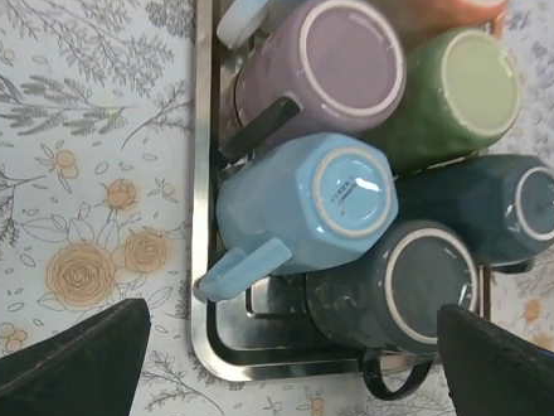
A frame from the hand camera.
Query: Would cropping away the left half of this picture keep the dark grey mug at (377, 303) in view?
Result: yes
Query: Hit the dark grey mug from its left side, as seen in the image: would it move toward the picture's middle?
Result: no
